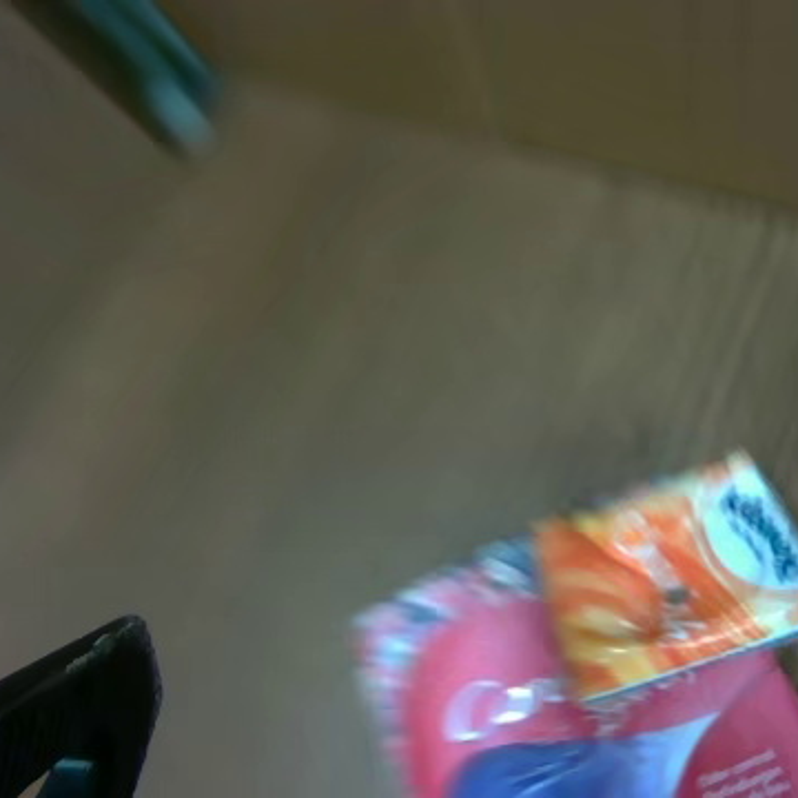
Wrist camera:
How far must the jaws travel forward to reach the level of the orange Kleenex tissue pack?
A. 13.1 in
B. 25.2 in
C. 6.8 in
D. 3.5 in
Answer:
D
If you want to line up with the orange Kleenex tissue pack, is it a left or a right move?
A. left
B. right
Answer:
B
